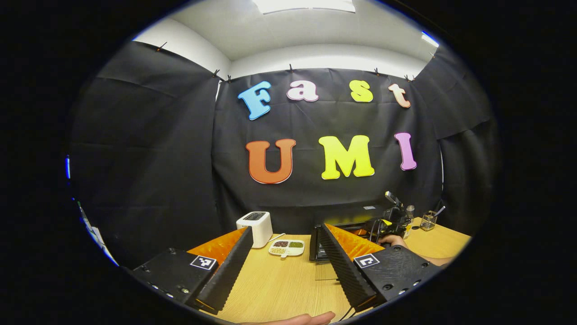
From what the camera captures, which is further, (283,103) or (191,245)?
(283,103)

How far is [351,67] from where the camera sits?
89.9 centimetres

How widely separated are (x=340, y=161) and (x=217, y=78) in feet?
3.82

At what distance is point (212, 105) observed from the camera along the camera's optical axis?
832mm

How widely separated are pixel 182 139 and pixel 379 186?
116.8cm

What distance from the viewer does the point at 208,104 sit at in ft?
2.65

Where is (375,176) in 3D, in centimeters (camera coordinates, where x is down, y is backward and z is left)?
(7.7, -73.1, -52.0)

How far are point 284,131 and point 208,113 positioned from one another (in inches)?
21.11

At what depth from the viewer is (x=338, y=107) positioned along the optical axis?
0.85 meters

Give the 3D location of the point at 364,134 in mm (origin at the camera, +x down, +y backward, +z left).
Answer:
(-219, -814, -500)

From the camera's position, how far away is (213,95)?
84.1 cm

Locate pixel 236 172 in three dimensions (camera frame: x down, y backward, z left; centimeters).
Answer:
(5.1, -83.8, 30.5)

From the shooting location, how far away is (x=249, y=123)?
903 millimetres

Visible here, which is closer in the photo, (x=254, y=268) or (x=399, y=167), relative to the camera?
(x=254, y=268)

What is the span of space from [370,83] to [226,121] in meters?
1.16

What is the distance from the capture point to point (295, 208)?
77.9 centimetres

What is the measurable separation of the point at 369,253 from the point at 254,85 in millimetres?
1188

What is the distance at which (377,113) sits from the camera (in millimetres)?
814

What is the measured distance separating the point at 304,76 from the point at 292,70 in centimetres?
12.5

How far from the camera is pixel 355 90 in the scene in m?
0.86

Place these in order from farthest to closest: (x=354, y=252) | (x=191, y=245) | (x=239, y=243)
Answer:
(x=191, y=245) > (x=239, y=243) > (x=354, y=252)

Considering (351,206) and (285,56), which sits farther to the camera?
(285,56)

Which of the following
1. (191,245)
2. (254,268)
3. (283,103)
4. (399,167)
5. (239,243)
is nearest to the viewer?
(239,243)
